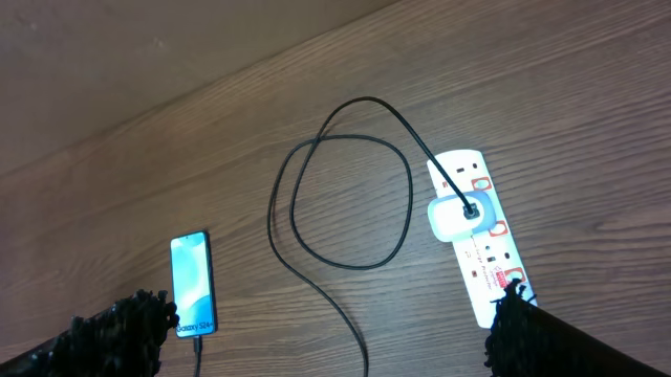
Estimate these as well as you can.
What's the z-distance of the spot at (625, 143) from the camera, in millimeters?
about 377 millimeters
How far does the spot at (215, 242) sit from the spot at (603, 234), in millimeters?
about 518 millimeters
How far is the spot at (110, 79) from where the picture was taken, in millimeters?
about 558 millimeters
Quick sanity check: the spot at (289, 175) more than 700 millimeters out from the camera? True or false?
false
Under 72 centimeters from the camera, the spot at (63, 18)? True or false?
true
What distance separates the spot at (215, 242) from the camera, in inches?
about 21.5 inches
